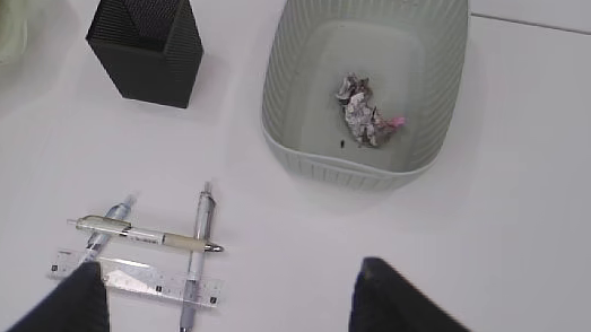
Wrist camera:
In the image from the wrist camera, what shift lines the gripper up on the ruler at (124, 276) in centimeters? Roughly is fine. 9 to the left, 24 down
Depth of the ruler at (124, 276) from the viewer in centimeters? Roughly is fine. 51
